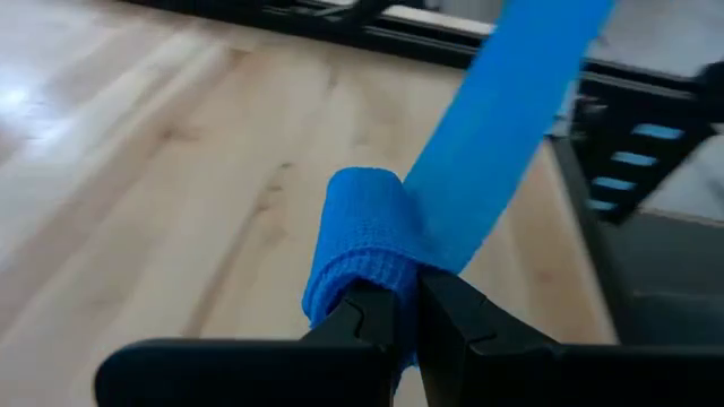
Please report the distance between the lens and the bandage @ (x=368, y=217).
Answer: Its depth is about 4.2 inches.
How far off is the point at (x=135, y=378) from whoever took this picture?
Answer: Roughly 1.4 inches.
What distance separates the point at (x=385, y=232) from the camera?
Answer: It's about 3.9 inches away.
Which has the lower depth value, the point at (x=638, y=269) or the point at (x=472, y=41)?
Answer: I'd say the point at (x=472, y=41).
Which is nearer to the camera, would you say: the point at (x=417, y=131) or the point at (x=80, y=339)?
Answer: The point at (x=80, y=339), by the look of it.
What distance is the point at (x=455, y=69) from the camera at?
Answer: Roughly 17.2 inches.
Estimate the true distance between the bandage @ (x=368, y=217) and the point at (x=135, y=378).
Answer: The distance is about 3.0 inches.
